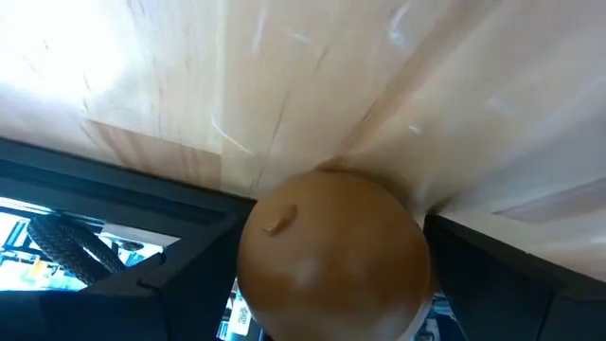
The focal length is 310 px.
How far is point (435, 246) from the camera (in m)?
0.10
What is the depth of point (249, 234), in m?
0.09
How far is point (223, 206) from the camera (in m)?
0.12
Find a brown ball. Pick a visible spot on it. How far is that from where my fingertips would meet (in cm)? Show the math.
Where the fingertips would meet: pixel (334, 227), depth ~ 11.0 cm
Brown ball: pixel (332, 257), depth ~ 7.4 cm
Ahead = object depth - fingertip depth = 7.4 - 11.0 = -3.6 cm
Right of the fingertips ~ -0.4 cm
Down from the fingertips ~ 0.1 cm
Total distance = sqrt(ahead**2 + right**2 + down**2) = sqrt((-3.6)**2 + (-0.4)**2 + 0.1**2) = 3.6 cm
